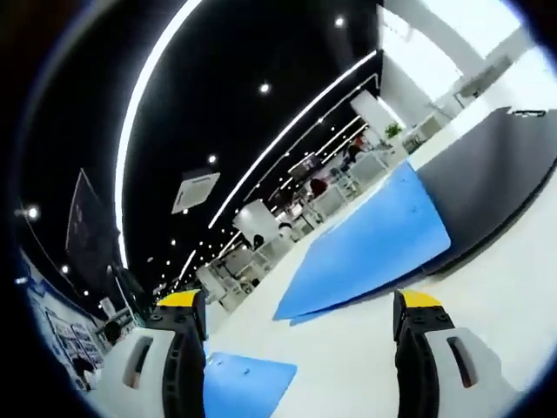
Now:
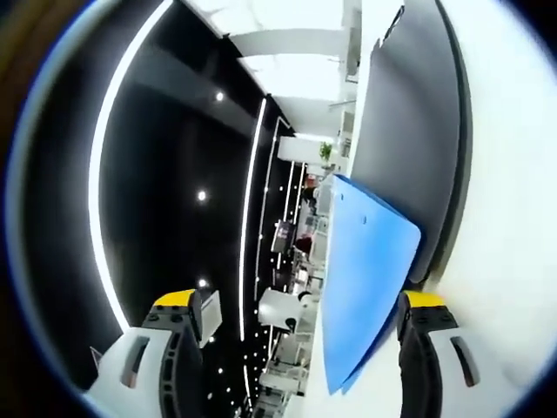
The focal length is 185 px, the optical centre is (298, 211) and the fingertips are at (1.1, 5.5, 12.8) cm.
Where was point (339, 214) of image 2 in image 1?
[388, 193]
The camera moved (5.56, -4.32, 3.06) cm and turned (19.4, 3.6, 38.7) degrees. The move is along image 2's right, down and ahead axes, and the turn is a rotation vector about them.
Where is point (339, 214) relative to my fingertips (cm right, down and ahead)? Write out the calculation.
Same point in image 1: (388, 193)
Lens distortion: too large to triangulate
Estimated depth ≈ 28.2 cm
Right of the camera ≈ 6.4 cm
Down from the camera ≈ 0.4 cm
From the fingertips = (right, down, depth) - fingertips = (6.4, 0.4, 28.2) - (1.1, 5.5, 12.8) = (5.3, -5.1, 15.4) cm
Would closing now pinch that exact spot? no
